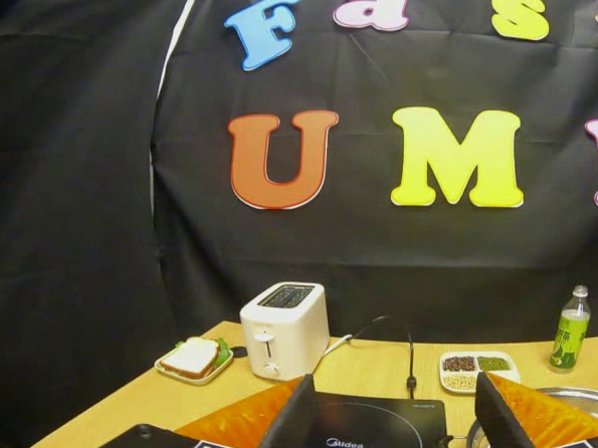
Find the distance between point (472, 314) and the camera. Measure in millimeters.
Depth: 708 mm.
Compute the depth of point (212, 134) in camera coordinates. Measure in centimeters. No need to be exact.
90 cm or so.
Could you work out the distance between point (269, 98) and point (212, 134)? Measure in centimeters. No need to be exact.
roughly 20 cm
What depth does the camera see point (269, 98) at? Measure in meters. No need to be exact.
Approximately 0.85 m.
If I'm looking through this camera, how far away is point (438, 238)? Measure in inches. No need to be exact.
Estimated at 29 in.
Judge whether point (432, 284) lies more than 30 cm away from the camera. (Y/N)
Y
